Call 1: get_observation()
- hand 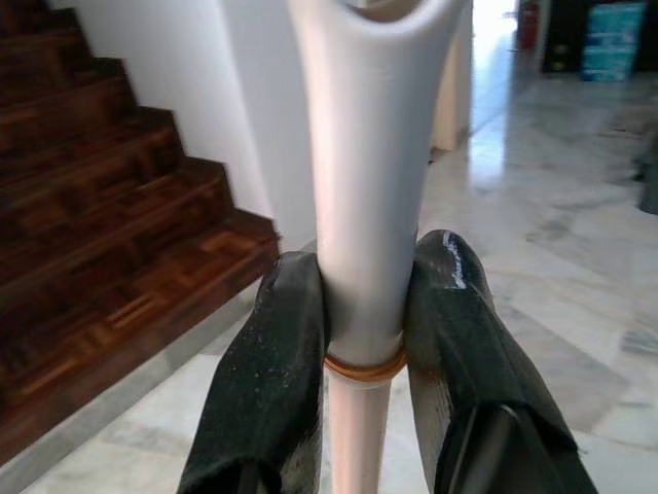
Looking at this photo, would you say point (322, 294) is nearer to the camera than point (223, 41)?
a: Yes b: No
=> a
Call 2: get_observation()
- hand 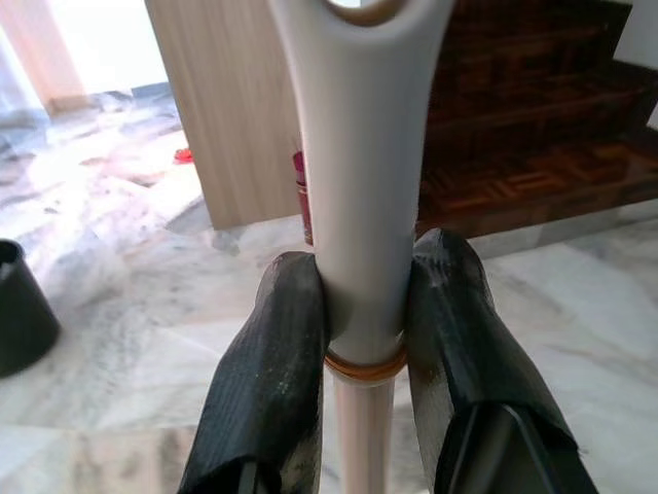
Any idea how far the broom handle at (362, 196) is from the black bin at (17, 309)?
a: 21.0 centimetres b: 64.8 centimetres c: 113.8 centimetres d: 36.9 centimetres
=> c
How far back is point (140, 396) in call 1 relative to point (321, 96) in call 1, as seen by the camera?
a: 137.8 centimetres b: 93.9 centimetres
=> b
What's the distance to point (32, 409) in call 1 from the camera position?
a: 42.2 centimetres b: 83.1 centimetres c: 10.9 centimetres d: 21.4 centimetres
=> b
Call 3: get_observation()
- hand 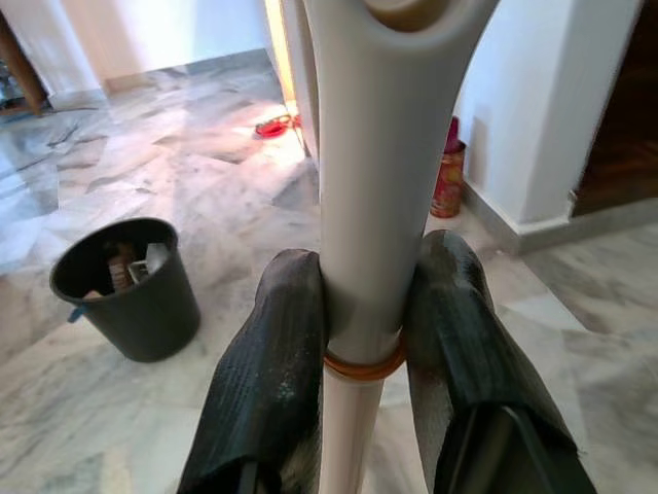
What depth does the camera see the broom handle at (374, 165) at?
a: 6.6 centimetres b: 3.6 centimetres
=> a
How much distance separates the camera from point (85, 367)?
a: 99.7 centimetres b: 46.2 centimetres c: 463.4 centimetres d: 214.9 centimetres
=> a
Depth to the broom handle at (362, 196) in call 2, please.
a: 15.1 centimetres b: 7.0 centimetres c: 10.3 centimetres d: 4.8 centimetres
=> b
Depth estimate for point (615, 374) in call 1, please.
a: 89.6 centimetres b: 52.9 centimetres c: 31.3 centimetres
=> a
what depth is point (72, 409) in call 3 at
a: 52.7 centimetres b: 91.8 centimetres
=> b
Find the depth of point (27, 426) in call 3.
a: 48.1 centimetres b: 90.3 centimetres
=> b
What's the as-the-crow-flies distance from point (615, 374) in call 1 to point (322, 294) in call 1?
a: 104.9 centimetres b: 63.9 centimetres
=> a
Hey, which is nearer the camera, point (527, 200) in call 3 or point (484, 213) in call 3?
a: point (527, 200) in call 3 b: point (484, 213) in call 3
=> a
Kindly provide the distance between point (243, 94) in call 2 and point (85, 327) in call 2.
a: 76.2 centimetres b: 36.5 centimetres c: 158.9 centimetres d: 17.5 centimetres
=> a
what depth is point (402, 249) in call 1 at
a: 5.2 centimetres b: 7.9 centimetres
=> b
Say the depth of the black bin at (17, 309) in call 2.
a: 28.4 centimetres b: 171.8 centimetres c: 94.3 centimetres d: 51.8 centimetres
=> c
